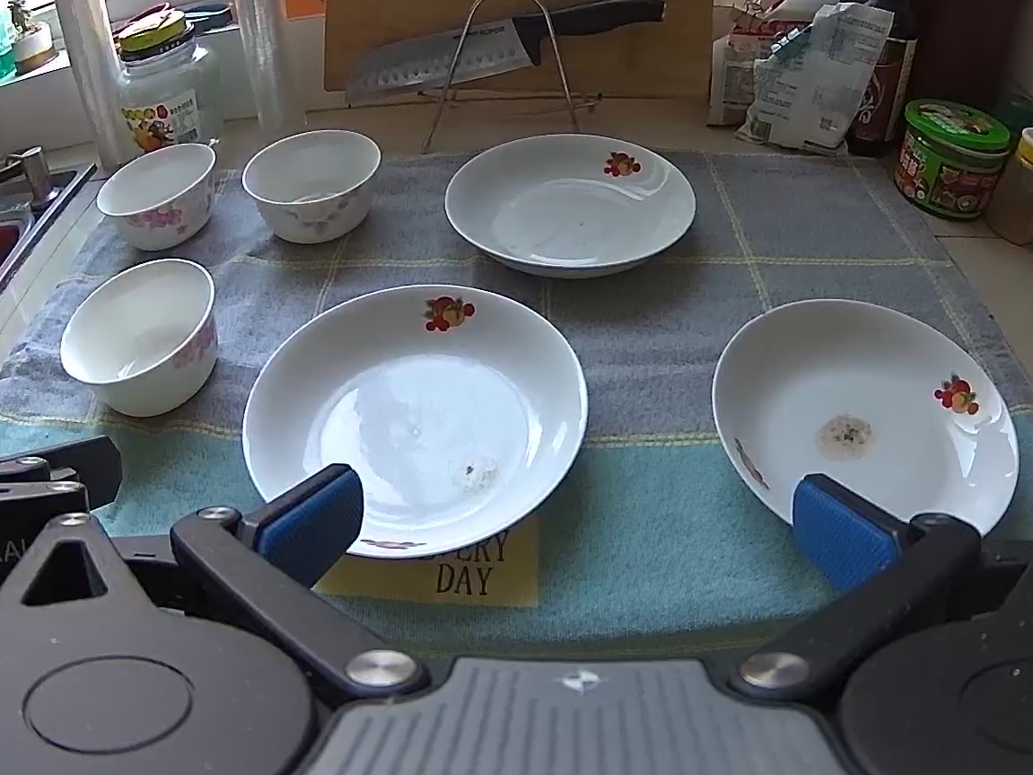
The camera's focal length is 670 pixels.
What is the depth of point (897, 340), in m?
0.384
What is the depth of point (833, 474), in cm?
33.4
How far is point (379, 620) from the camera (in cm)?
27.3
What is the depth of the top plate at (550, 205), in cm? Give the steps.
Actual size: about 17.9 cm
Opposite edges: (445, 201), (694, 210)
Apparent size = sqrt((694 - 445)^2 + (210 - 201)^2) = 249 px
Distance = focal length * actual size / apparent size = 670 * 17.9 / 249 = 48.2 cm
